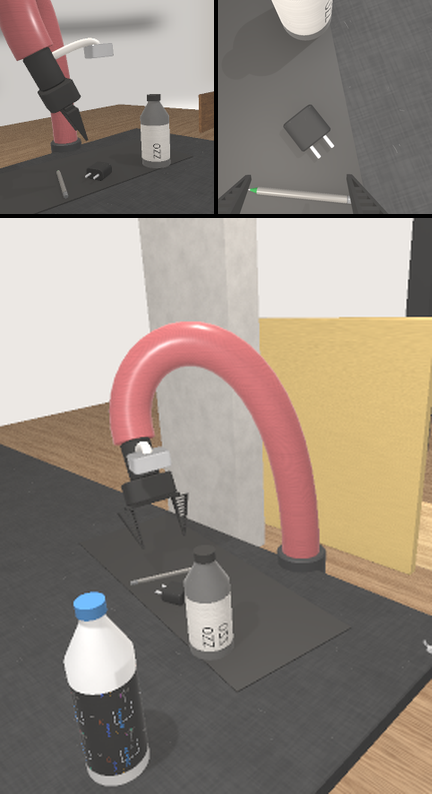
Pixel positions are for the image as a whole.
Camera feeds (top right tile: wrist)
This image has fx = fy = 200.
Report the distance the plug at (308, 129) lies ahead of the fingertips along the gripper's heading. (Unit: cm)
About 7.5 cm along the axis.
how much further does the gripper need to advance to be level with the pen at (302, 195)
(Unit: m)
That'd be 0.060 m.
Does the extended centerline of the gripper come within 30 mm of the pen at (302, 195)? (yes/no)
No.
